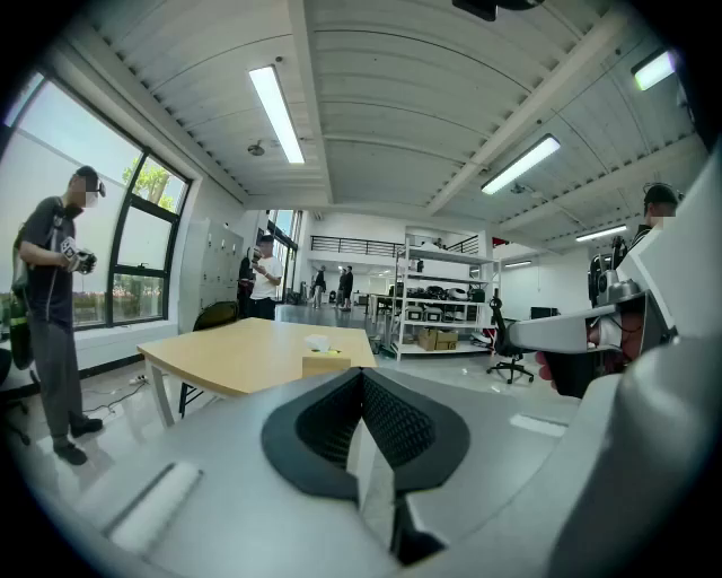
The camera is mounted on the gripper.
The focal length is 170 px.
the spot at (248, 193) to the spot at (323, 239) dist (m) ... 2.76
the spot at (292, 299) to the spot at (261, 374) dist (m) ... 5.25
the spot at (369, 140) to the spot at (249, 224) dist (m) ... 2.99
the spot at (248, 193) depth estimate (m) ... 2.75
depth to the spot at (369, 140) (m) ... 1.61
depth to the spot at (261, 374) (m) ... 0.49
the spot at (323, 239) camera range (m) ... 5.30
